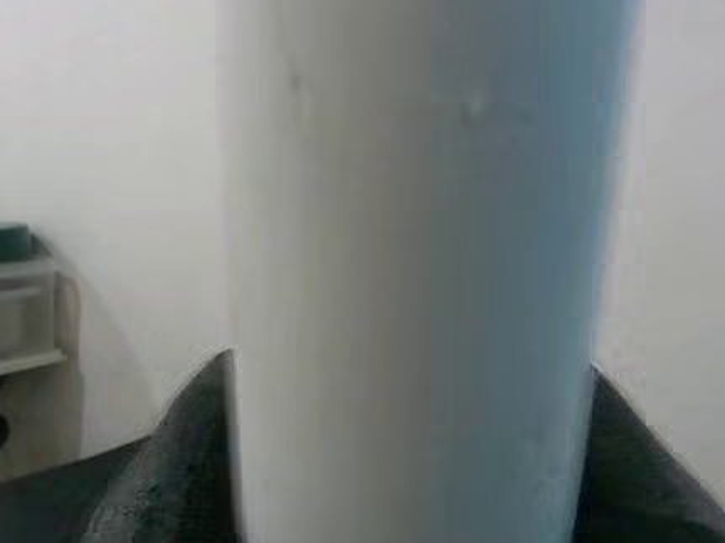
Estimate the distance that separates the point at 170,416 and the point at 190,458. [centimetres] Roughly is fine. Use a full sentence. As the crow flies, the point at 170,416 to the point at 190,458 is 1 cm.
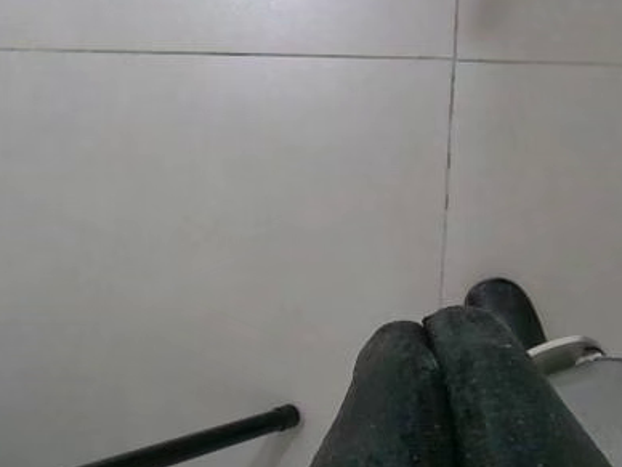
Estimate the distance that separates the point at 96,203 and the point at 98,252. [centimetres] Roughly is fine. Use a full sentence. As the crow flies, the point at 96,203 to the point at 98,252 is 5 cm.
